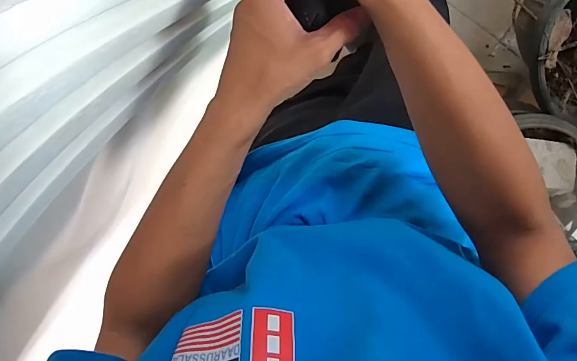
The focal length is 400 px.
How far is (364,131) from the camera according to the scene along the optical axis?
1.403 feet

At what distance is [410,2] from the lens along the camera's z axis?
0.234 m

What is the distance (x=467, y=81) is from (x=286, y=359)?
21.6 centimetres

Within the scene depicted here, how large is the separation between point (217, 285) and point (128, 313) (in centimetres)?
8.6

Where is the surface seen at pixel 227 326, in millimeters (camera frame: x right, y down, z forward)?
(-40, 93, 241)

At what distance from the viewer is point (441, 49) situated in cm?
24.2

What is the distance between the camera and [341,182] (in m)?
0.379

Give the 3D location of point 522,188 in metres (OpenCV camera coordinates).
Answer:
(0.174, 0.008, 0.259)

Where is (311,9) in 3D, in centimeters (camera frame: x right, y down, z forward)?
(1.5, -12.4, 26.8)

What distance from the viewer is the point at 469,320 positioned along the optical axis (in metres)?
0.210

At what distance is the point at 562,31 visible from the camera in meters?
0.594

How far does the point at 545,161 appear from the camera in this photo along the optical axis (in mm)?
657

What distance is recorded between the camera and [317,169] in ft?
1.285

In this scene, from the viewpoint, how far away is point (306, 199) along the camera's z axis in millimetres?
372
